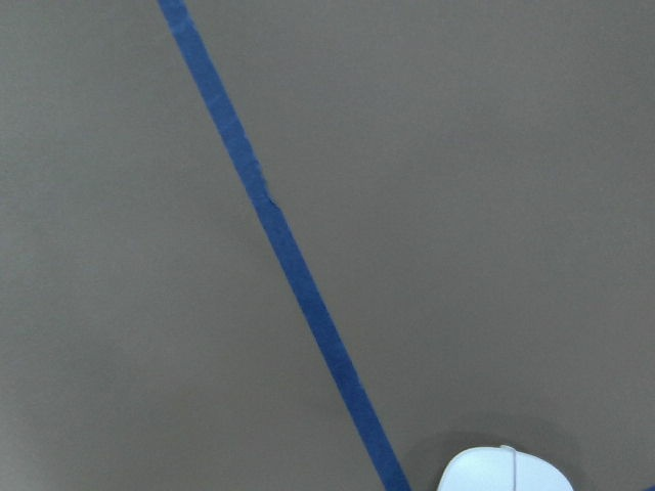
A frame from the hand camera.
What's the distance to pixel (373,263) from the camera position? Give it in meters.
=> around 0.200 meters
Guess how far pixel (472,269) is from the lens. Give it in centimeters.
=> around 19.8 centimeters
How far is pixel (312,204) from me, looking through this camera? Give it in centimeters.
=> around 20.0 centimeters
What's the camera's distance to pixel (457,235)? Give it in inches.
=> around 7.8 inches
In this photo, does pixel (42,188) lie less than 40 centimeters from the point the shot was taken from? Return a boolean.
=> true
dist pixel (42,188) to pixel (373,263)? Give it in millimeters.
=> around 147 millimeters
